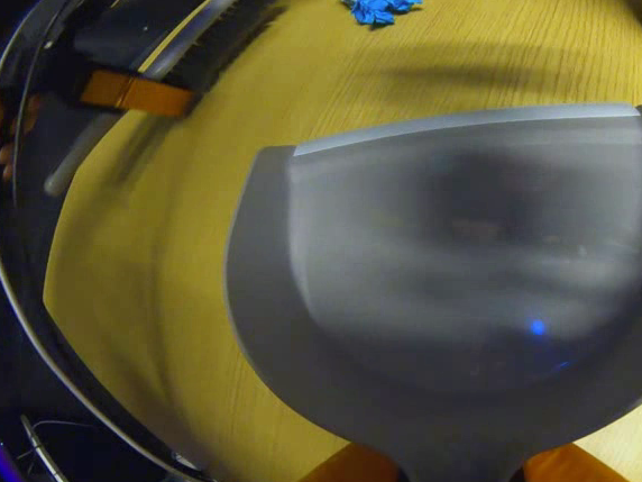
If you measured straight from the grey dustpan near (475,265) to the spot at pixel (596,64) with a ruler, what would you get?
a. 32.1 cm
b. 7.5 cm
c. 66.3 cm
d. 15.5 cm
d
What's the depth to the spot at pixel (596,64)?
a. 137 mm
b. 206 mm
a
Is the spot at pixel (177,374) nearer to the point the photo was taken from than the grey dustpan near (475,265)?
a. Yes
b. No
b
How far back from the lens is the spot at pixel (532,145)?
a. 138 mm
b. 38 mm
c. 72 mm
a
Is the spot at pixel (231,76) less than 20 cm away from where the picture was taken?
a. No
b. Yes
a
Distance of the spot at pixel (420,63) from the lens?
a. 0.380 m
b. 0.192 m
b
